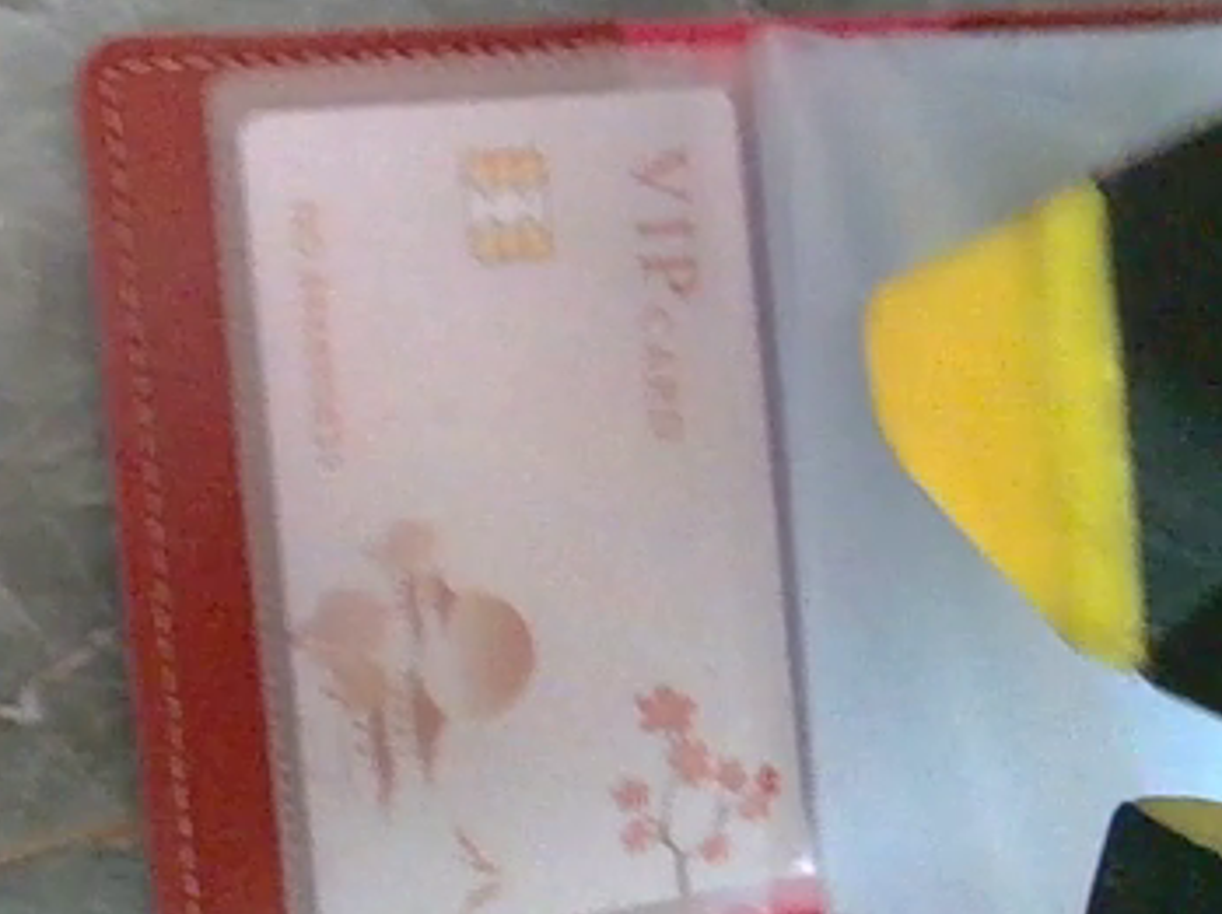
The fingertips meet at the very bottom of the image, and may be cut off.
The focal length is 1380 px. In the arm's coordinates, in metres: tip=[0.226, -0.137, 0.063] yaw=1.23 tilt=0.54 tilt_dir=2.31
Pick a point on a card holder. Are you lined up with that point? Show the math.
Card holder: pixel (537, 632)
Spot straight below the gripper: (301, 715)
Error right in the image ≈ 0.026 m
Error up in the image ≈ 0.007 m
Image right, in the arm's axes = (cos(yaw), sin(yaw)) = (cos(1.23), sin(1.23)) = (0.334, 0.942)
Image up, in the arm's axes = (-sin(yaw), cos(yaw)) = (-0.942, 0.334)
Move = error right · image right + error up · image up = 0.026 · (0.334, 0.942) + 0.007 · (-0.942, 0.334) = (0.002, 0.027) m
New position = tip + move = (0.226, -0.137) + (0.002, 0.027) = (0.228, -0.110) m
Distance to move = √(0.002² + 0.027²) = 0.027 m
Lined up (within 0.02 m)? 0.027 ≥ 0.02, so no
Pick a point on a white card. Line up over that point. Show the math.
White card: pixel (498, 309)
Spot straight below the gripper: (301, 715)
Error right in the image ≈ 0.022 m
Error up in the image ≈ 0.041 m
Image right, in the arm's axes = (cos(yaw), sin(yaw)) = (cos(1.23), sin(1.23)) = (0.334, 0.942)
Image up, in the arm's axes = (-sin(yaw), cos(yaw)) = (-0.942, 0.334)
Move = error right · image right + error up · image up = 0.022 · (0.334, 0.942) + 0.041 · (-0.942, 0.334) = (-0.031, 0.034) m
New position = tip + move = (0.226, -0.137) + (-0.031, 0.034) = (0.195, -0.103) m
Distance to move = √((-0.031)² + 0.034²) = 0.046 m
Lined up already (within 0.02 m)? 0.046 ≥ 0.02, so no
